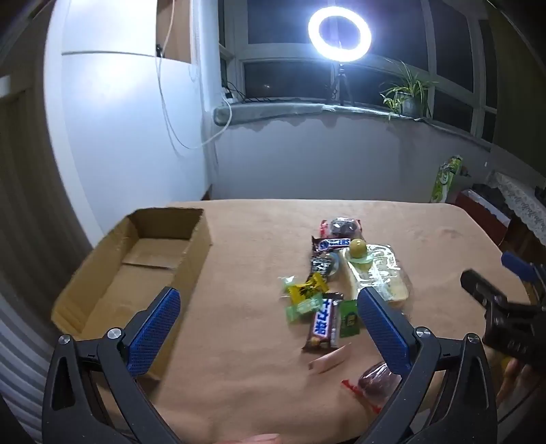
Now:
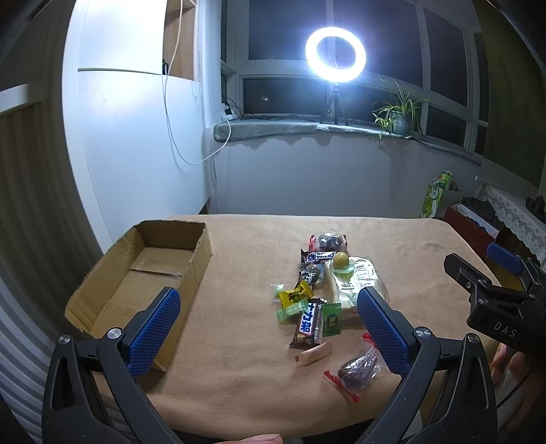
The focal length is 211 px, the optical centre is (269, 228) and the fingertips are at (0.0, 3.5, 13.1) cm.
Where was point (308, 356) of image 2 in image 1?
[324, 363]
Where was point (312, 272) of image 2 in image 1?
[326, 262]
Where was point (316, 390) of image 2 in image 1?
[333, 401]
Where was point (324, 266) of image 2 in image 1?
[338, 254]
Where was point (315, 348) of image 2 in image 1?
[332, 354]
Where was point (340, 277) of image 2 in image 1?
[358, 267]
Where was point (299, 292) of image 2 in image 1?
[312, 286]
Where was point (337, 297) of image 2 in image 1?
[356, 292]
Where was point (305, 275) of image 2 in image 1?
[318, 266]
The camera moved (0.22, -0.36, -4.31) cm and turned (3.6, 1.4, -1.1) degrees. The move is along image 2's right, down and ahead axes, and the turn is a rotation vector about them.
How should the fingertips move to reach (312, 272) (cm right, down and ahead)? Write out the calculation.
In image 1: (326, 262)
Lens distortion: small
With the camera's turn undone = (326, 262) rotated by (-3.6, -1.4, 1.1) degrees = (320, 277)
Disparity in x = 320 − 312 = 8 px, too small to triangulate
Estimated depth ≈ 31.9 cm
Right of the camera ≈ 6.8 cm
Down from the camera ≈ 6.9 cm
Offset = (right, down, depth) − fingertips = (6.8, 6.9, 31.9) − (0.0, 3.5, 13.1) = (6.8, 3.4, 18.8) cm
Between the fingers? no
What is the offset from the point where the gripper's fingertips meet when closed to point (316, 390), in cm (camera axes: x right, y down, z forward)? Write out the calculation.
In image 1: (333, 401)
Lens distortion: too large to triangulate
Estimated depth ≈ 17.9 cm
Right of the camera ≈ 5.3 cm
Down from the camera ≈ 18.0 cm
Offset = (right, down, depth) − fingertips = (5.3, 18.0, 17.9) − (0.0, 3.5, 13.1) = (5.3, 14.5, 4.8) cm
Between the fingers? no
